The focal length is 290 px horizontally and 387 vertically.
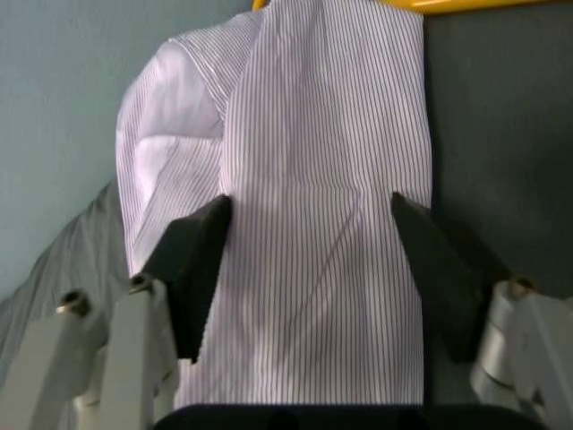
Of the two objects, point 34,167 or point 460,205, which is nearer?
point 460,205

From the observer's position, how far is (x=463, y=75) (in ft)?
0.50

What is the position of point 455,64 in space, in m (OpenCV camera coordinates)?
(0.092, -0.061, 0.155)

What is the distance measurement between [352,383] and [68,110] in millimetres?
519

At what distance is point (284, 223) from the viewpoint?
150mm

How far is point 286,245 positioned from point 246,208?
0.03 metres

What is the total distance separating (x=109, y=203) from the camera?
19.95 inches

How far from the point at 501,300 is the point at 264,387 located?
102 mm

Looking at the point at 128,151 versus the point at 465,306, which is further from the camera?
the point at 128,151

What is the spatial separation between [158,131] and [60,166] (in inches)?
18.21

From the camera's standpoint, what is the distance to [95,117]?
1.534ft

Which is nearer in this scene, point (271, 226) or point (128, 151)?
point (271, 226)

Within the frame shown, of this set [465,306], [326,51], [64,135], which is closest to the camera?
[465,306]

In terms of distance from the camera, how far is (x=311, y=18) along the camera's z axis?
18.6 cm

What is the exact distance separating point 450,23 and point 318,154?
0.300 ft

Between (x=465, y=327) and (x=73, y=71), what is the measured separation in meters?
0.51

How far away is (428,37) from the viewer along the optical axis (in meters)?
0.17

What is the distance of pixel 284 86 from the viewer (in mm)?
169

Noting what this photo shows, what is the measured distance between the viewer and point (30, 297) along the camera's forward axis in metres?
0.64

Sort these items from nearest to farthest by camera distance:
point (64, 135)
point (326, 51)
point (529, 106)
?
point (529, 106)
point (326, 51)
point (64, 135)

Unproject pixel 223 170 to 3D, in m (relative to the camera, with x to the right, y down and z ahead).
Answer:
(-0.034, -0.019, 0.162)

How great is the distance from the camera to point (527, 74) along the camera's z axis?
133 millimetres

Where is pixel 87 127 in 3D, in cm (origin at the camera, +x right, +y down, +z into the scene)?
(-32.8, -11.0, 47.8)
